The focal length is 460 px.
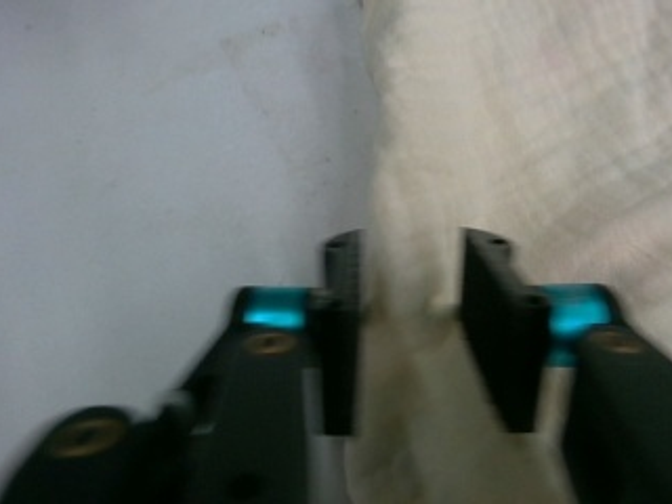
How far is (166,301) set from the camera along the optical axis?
0.130 meters

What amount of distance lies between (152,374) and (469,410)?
8.1 cm

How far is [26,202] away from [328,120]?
0.319 ft

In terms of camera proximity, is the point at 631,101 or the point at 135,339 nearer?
the point at 135,339

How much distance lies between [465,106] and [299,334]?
0.264 ft

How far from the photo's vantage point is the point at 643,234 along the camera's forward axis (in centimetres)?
13.5

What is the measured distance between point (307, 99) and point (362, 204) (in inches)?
1.80

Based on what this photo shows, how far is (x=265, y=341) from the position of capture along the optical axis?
0.067 m

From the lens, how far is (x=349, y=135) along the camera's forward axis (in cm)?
15.3

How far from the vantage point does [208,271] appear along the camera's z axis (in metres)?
0.134

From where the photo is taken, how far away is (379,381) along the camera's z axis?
3.67 inches

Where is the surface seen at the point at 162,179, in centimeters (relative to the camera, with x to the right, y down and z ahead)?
(-5.4, -2.3, 14.7)

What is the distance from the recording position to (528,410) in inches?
2.90

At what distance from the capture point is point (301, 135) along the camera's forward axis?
6.03 inches

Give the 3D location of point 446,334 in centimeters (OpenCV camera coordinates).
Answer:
(2.3, 1.7, 9.4)

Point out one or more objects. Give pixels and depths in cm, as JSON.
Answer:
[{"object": "cloth", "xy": [595, 148], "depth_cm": 14.8}]

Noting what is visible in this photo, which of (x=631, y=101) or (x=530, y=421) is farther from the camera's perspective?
(x=631, y=101)

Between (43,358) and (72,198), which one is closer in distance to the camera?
(43,358)
